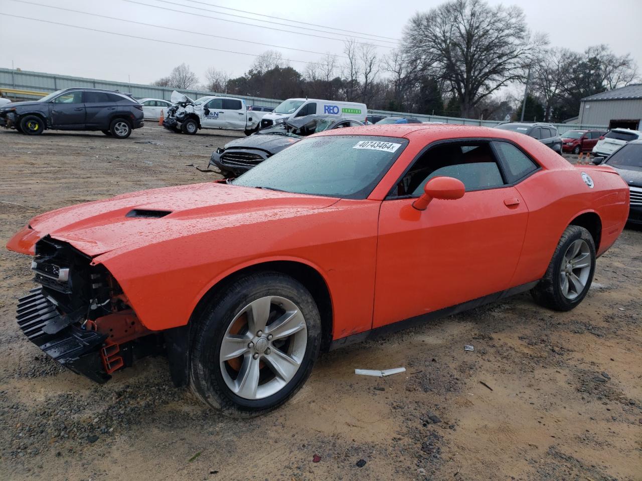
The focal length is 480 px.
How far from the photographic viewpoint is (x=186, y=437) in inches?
93.0

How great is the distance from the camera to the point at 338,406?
2674mm

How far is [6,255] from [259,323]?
12.3ft

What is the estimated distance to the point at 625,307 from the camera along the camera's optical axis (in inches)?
175

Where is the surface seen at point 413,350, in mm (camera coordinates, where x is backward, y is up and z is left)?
(-3391, -782, -651)

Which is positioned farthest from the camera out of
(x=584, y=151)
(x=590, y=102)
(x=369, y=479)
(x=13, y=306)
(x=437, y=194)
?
(x=590, y=102)

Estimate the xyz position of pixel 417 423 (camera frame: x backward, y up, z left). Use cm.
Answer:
(-256, -98, -52)

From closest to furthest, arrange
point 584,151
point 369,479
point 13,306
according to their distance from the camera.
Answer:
1. point 369,479
2. point 13,306
3. point 584,151

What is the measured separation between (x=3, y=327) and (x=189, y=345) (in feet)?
6.36

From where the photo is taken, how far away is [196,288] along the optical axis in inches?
85.7

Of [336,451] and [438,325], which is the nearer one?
[336,451]

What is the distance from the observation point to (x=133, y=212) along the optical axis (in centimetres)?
270

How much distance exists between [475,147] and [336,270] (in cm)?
165

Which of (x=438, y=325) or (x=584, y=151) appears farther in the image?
(x=584, y=151)

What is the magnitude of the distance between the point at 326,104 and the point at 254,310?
19658 mm

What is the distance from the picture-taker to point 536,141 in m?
4.15

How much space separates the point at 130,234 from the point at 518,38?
195 ft

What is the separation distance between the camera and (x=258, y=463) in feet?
7.25

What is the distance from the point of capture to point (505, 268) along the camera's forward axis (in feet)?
11.5

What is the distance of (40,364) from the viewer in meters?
2.93

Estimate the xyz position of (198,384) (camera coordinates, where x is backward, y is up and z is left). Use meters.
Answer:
(-2.31, -0.69, 0.59)

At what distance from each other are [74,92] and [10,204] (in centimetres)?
1039

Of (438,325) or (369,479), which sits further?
(438,325)
